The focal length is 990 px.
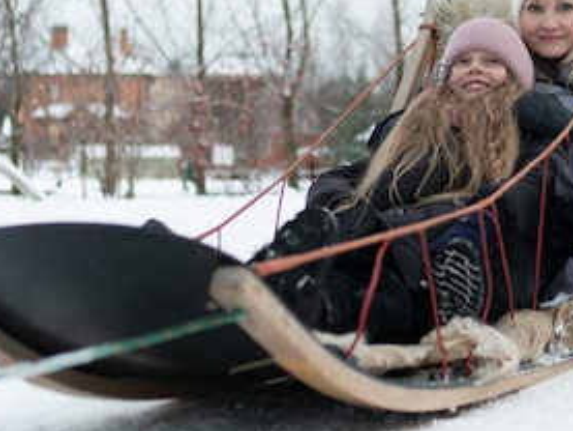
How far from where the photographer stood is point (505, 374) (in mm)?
2446

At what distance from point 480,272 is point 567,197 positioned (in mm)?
484

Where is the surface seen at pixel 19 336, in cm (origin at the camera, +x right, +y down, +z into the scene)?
(-53, 24, 205)

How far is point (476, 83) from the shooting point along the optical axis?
3181mm

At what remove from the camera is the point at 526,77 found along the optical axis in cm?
327

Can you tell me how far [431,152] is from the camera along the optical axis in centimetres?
310

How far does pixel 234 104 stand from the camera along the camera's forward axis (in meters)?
16.3

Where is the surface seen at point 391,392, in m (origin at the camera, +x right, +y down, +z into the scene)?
(0.22, 0.37, 2.08)

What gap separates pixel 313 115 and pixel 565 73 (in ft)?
54.7

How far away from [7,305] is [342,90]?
2245 cm

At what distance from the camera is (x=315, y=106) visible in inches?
844

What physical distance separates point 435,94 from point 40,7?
13.8 m

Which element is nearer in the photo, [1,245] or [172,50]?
[1,245]

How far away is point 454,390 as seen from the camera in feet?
7.51

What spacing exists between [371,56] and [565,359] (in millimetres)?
18773

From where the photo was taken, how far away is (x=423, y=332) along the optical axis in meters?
2.54

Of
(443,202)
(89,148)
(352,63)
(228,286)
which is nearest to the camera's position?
(228,286)

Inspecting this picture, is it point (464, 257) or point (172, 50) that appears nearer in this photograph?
point (464, 257)

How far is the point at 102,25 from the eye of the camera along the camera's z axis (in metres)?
16.3

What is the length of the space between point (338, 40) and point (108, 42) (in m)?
6.82

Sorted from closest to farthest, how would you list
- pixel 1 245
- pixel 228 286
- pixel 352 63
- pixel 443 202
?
pixel 228 286 → pixel 1 245 → pixel 443 202 → pixel 352 63

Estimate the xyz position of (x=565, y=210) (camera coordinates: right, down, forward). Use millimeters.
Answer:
(812, -14, 2846)
